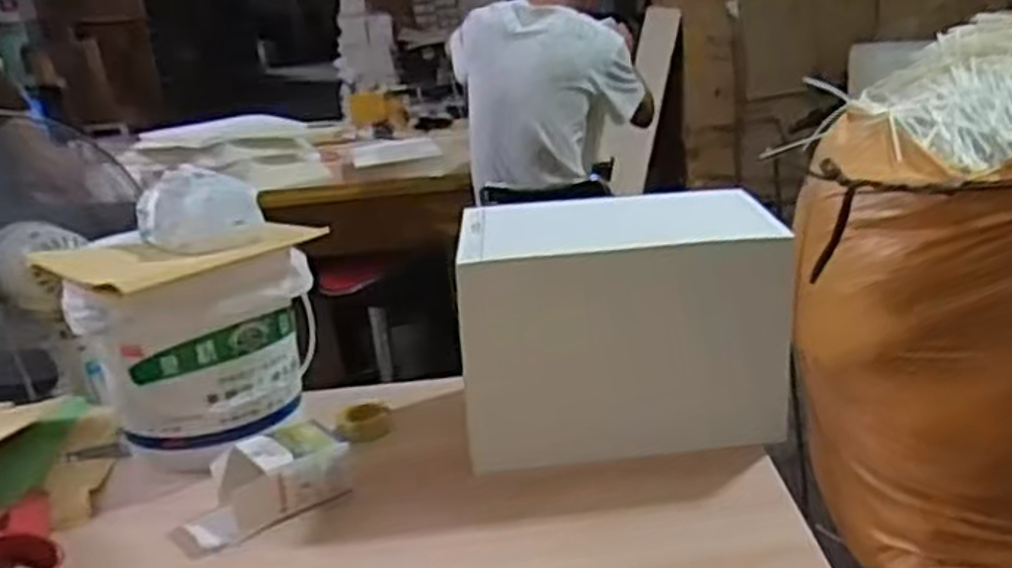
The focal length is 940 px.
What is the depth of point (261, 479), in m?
0.940
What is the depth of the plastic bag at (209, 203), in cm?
105.9
